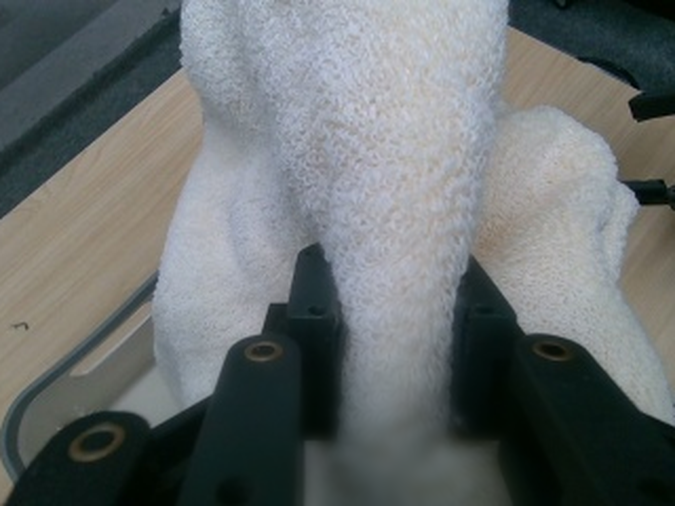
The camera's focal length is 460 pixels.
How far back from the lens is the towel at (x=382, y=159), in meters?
0.080 m

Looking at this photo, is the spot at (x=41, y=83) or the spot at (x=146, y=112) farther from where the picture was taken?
the spot at (x=41, y=83)

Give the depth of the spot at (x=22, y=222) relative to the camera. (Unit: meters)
0.481 m

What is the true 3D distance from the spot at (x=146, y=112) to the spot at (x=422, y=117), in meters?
0.522 m

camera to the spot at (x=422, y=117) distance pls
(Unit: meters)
0.079 m

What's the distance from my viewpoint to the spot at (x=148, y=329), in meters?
0.375 m

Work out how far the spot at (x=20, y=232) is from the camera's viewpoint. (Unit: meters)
0.475 m

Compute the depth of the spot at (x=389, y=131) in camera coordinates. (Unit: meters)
0.079 m

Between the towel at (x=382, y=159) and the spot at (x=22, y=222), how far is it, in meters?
0.528 m

